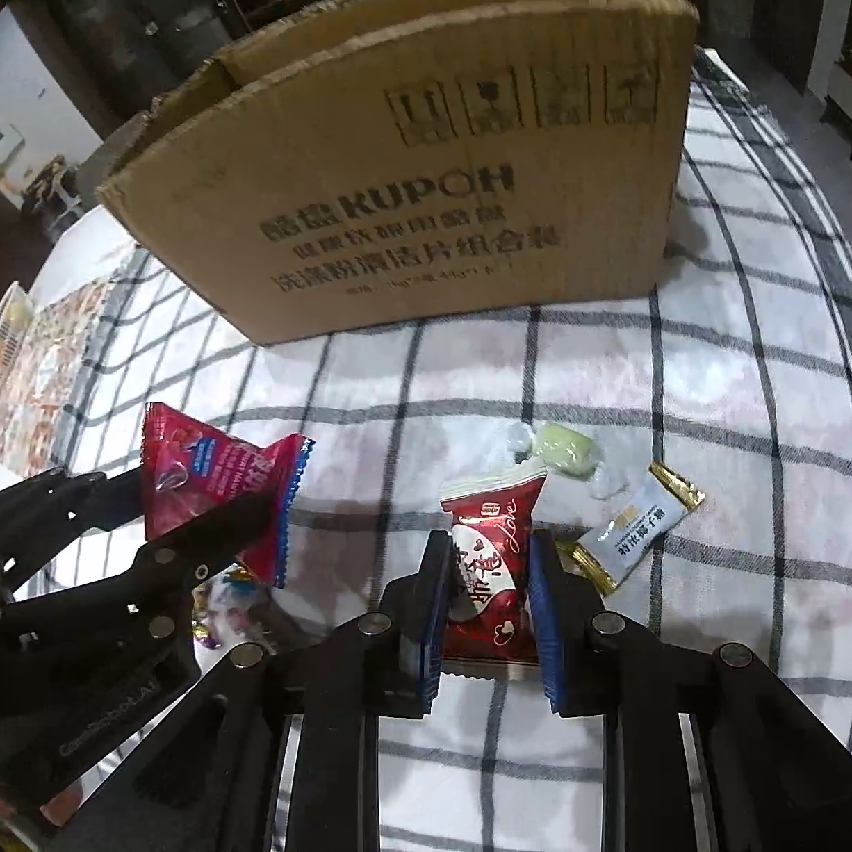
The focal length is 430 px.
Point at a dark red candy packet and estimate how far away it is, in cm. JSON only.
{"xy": [488, 621], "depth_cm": 10.7}
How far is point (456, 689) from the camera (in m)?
0.157
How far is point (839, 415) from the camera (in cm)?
16.3
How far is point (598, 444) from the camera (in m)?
0.183
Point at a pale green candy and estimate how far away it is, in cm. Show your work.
Pixel: (566, 452)
Endpoints: (534, 438), (596, 462)
Span in pixels = sqrt((596 - 534)^2 + (462 - 438)^2) = 66 px
Actual span: about 2.8 cm
Distance from the camera = focal length * actual span / span in pixels = 430 * 2.8 / 66 = 18.2 cm
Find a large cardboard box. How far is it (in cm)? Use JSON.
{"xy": [473, 135], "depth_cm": 11.3}
